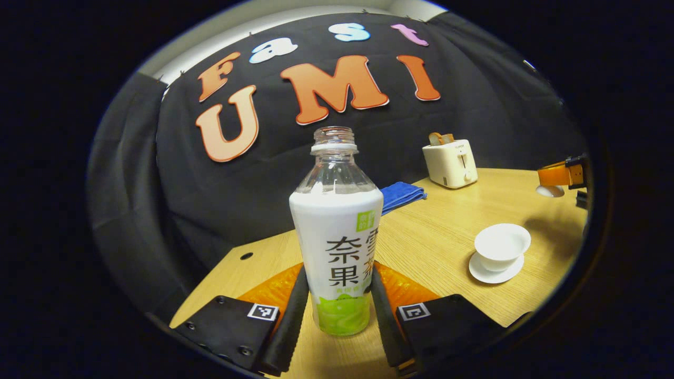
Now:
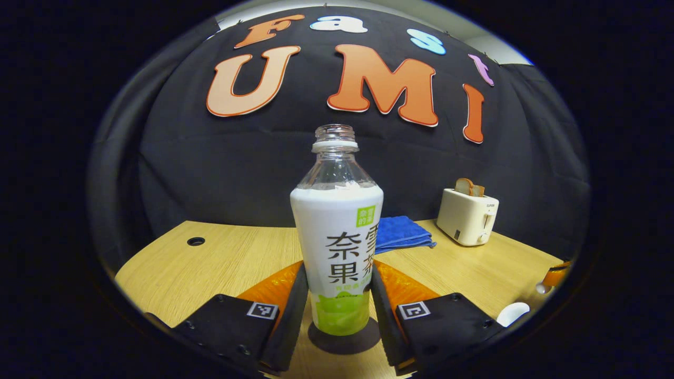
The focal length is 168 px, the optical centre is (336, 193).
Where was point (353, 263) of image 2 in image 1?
moved
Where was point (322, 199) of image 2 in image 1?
moved
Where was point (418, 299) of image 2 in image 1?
on the gripper
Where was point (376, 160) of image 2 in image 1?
hidden
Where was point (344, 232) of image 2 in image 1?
moved
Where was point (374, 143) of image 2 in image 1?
hidden
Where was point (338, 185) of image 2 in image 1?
moved
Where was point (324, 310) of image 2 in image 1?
moved
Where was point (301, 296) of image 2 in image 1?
on the gripper
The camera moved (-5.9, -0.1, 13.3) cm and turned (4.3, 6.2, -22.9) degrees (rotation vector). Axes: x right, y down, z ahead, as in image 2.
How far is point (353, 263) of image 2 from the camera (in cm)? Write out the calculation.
Same point in image 1: it moved, so can't triangulate
Estimated depth ≈ 9.1 cm
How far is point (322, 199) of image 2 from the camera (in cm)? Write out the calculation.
Same point in image 1: it moved, so can't triangulate
Estimated depth ≈ 8.2 cm
